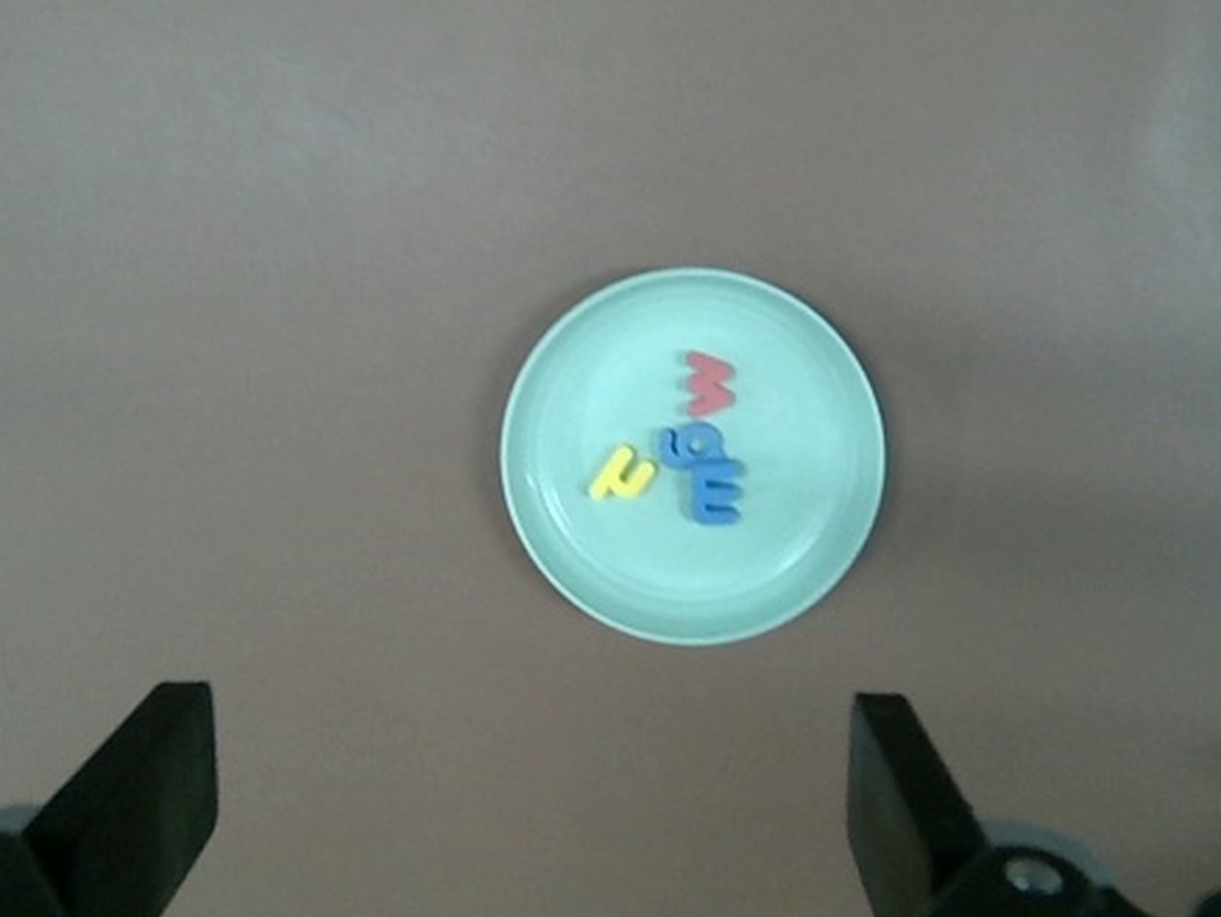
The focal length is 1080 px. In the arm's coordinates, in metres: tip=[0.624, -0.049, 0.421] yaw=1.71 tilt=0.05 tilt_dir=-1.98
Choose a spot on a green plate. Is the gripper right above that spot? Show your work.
Green plate: at (664, 575)
Where the gripper would land: (617, 403)
Gap right in the image ~ 0.025 m
Gap up in the image ~ -0.095 m
Image right, in the arm's axes = (cos(yaw), sin(yaw)) = (cos(1.71), sin(1.71)) = (-0.139, 0.990)
Image up, in the arm's axes = (-sin(yaw), cos(yaw)) = (-0.990, -0.139)
Move = gap right * image right + gap up * image up = 0.025 * (-0.139, 0.990) + (-0.095) * (-0.990, -0.139) = (0.091, 0.038) m
New position = tip + move = (0.624, -0.049) + (0.091, 0.038) = (0.715, -0.011) m
Distance to move = sqrt(0.091**2 + 0.038**2) = 0.099 m
Lined up (within 0.02 m)? 0.099 >= 0.02, so no
